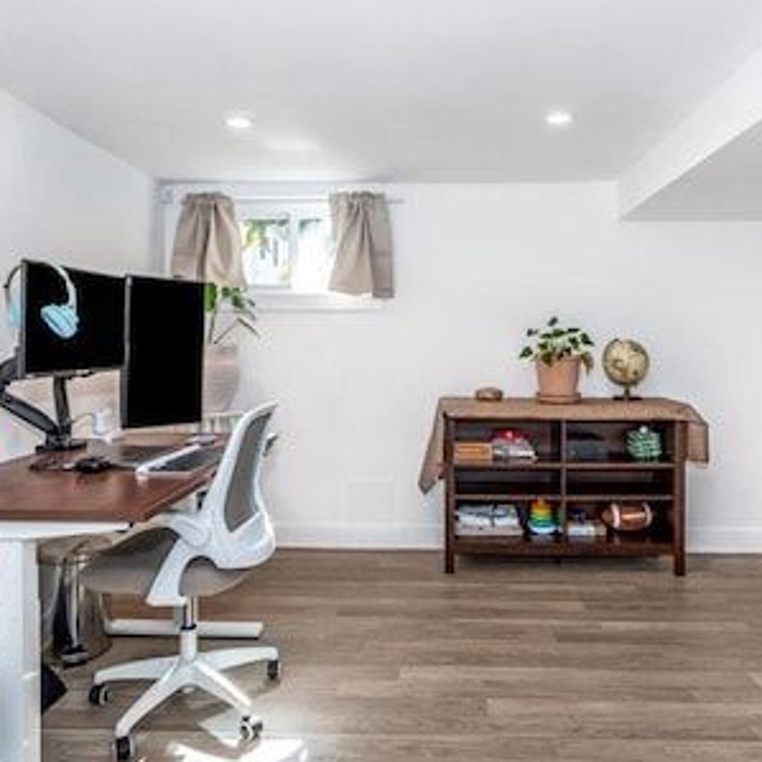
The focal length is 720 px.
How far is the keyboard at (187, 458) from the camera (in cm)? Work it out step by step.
Edges: (147, 471), (220, 448)
Real size ≈ 26.2 cm
Size in the image = √((220 - 147)² + (471 - 448)²) = 77 px
Depth = focal length × real size / size in the image = 720 × 26.2 / 77 = 245.0 cm
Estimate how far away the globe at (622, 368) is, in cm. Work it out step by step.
Edges: (625, 338), (625, 398)
Real size ≈ 34.0 cm
Size in the image = 398 - 338 = 60 px
Depth = focal length × real size / size in the image = 720 × 34.0 / 60 = 408.0 cm
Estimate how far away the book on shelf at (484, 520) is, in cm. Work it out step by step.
Edges: (453, 520), (520, 521)
Real size ≈ 36.7 cm
Size in the image = √((520 - 453)² + (521 - 520)²) = 67 px
Depth = focal length × real size / size in the image = 720 × 36.7 / 67 = 394.4 cm
